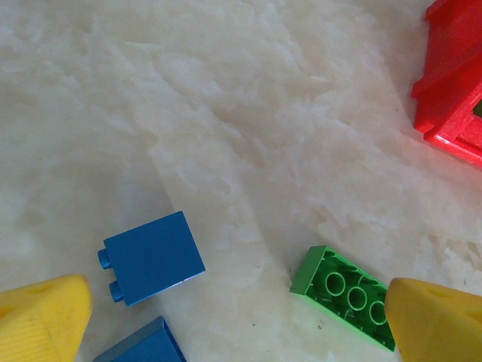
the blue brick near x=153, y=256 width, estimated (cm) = 4
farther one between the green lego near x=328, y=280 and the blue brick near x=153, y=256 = green lego
